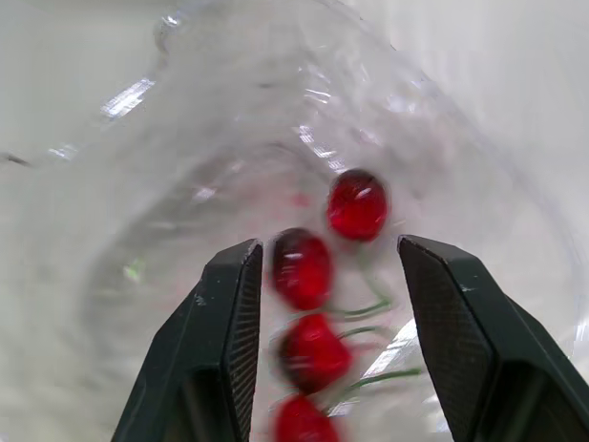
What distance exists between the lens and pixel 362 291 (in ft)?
0.561

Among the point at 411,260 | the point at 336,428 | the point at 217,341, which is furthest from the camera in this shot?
the point at 336,428

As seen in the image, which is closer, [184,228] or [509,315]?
[509,315]

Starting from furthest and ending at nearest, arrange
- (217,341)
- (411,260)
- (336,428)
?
(336,428), (411,260), (217,341)

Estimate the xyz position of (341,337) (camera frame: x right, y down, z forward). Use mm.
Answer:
(21, 52, 167)

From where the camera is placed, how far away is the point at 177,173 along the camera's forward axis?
17.4 cm

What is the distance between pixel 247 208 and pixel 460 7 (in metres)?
0.158

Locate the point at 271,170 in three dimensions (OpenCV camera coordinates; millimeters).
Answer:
(-11, -24, 179)

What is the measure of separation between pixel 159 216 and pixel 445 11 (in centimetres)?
18.2

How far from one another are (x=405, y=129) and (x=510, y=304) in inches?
5.30

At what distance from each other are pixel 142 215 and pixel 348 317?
0.104m

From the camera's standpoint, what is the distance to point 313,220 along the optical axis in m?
0.176

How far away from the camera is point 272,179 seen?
0.587ft

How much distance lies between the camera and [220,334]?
6.3 cm

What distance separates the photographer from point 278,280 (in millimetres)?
157

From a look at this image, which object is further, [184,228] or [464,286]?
[184,228]

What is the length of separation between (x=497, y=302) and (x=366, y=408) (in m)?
0.115

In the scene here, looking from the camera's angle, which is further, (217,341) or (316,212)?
(316,212)

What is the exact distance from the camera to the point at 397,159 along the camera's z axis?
0.592 ft

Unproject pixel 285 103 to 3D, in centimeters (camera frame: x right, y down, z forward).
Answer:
(-0.4, -5.7, 18.3)

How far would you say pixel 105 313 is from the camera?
16.4cm

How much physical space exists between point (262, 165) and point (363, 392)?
0.368ft

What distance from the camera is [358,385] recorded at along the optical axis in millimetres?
162
